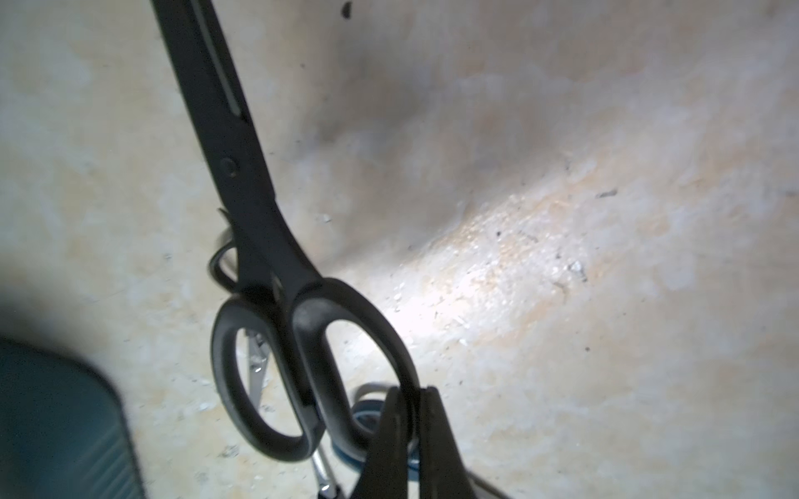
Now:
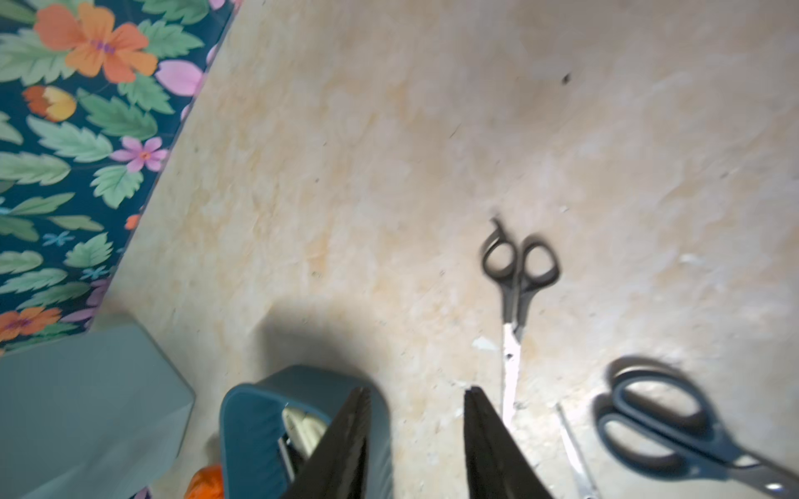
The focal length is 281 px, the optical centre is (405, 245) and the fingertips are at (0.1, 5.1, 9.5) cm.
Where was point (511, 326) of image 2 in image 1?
[256, 338]
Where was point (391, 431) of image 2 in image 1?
[126, 413]
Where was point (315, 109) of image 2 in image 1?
out of view
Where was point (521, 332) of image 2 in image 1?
[266, 343]
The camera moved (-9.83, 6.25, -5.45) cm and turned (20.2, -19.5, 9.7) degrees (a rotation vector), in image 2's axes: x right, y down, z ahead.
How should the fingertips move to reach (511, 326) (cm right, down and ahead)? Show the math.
Same point in image 1: (256, 338)
Lens distortion: small
Without the rotation = (256, 338) rotated by (-20.2, 19.5, -9.7) degrees = (373, 469)
Parallax in y = 469 - 326 = 143 px
Pixels from centre = 469 - 245 = 224 px
Depth = (focal length * move down - pixels from centre * move ahead) / parallax = (281 * 6.25 - 224 * (-5.45)) / 143 = (1756.25 - (-1220.8)) / 143 = 2977.05 / 143 = 20.8 cm
Right of the camera ~ 7.8 cm
Down from the camera ~ 5.6 cm
From the fingertips = (right, down, depth) - fingertips = (7.8, 5.6, 20.8) - (0.1, 5.1, 9.5) = (7.7, 0.5, 11.3) cm
Would the fingertips close on that exact spot? no
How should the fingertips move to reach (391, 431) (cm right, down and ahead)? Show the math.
Same point in image 1: (126, 413)
Lens distortion: small
Without the rotation = (126, 413) rotated by (-20.2, 19.5, -9.7) degrees = (256, 562)
Parallax in x = 256 - 391 = -135 px
Pixels from centre = 256 - 405 = -149 px
Depth = (focal length * move right - pixels from centre * move ahead) / parallax = (281 * (-9.83) - (-149) * (-5.45)) / (-135) = (-2762.23 - 812.05) / (-135) = -3574.28 / (-135) = 26.5 cm
Right of the camera ~ -1.4 cm
Down from the camera ~ 16.5 cm
From the fingertips = (right, down, depth) - fingertips = (-1.4, 16.5, 26.5) - (0.1, 5.1, 9.5) = (-1.5, 11.4, 17.0) cm
Would the fingertips close on that exact spot? no
